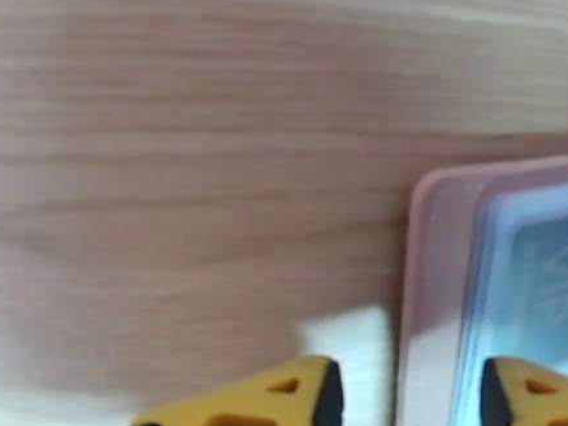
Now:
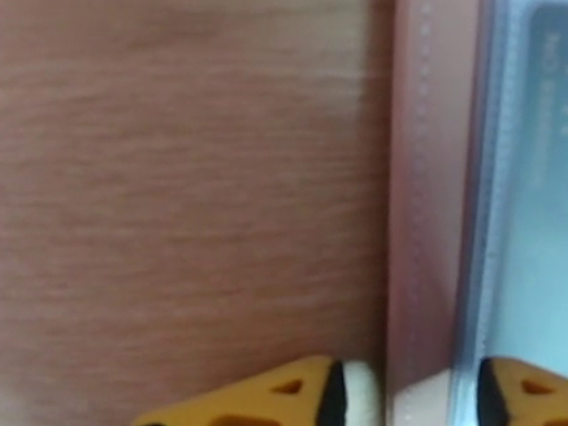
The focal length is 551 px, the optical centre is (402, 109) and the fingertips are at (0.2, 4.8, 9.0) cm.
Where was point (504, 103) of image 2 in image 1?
[488, 301]
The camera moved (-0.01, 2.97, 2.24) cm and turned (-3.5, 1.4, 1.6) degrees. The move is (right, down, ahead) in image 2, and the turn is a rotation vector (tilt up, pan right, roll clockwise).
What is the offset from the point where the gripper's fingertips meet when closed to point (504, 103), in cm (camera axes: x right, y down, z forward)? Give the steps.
Same point in image 1: (488, 301)
Lens distortion: too large to triangulate
Depth ~ 8.1 cm
Right of the camera = (x - centre x) * depth / focal length = (504 - 402) * 8.1 / 551 = 1.5 cm
Down from the camera = (y - centre y) * depth / focal length = (103 - 109) * 8.1 / 551 = -0.1 cm
From the fingertips = (right, down, depth) - fingertips = (1.5, -0.1, 8.1) - (0.2, 4.8, 9.0) = (1.3, -4.9, -0.9) cm
Between the fingers? no
